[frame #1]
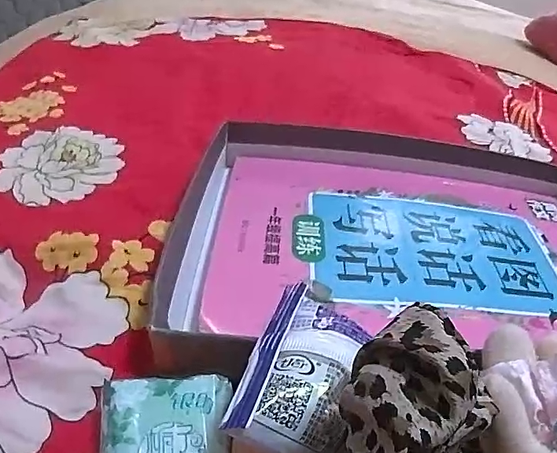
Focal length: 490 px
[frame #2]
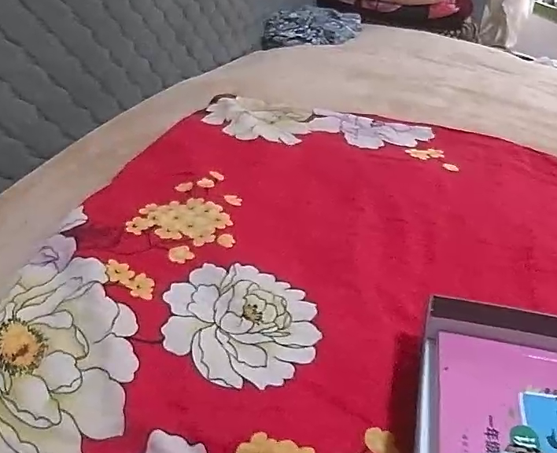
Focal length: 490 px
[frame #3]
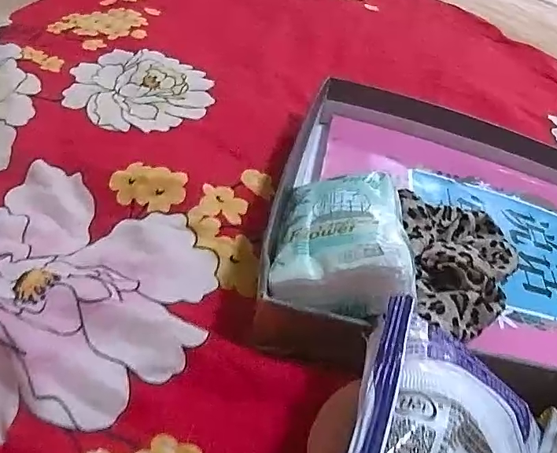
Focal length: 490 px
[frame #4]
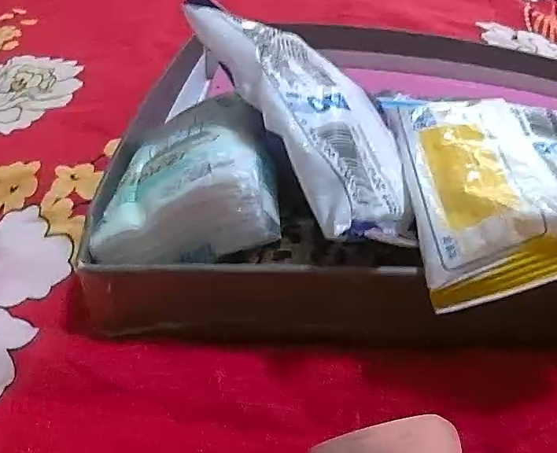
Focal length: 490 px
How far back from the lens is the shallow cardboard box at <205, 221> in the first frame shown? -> 11.7 inches
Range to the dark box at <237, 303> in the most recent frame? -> 5.1 inches
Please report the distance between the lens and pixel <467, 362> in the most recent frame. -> 5.4 inches
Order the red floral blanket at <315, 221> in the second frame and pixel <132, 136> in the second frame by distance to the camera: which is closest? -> the red floral blanket at <315, 221> in the second frame
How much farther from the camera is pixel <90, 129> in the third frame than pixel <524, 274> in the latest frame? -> 6.4 inches
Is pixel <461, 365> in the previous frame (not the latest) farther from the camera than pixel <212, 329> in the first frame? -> no
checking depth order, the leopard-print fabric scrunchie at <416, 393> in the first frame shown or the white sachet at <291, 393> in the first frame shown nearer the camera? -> the leopard-print fabric scrunchie
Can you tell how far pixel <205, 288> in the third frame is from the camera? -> 8.1 inches
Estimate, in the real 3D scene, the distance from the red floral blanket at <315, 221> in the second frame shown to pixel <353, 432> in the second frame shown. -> 8.4 inches
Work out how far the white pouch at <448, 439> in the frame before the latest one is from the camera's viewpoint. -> 4.3 inches
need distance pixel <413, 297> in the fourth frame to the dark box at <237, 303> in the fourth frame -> 1.9 inches
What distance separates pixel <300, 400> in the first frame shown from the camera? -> 5.1 inches
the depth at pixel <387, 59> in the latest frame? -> 12.0 inches
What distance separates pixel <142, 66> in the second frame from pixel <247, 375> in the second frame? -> 24.4 inches
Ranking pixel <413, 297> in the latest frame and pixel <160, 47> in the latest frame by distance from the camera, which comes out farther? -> pixel <160, 47> in the latest frame
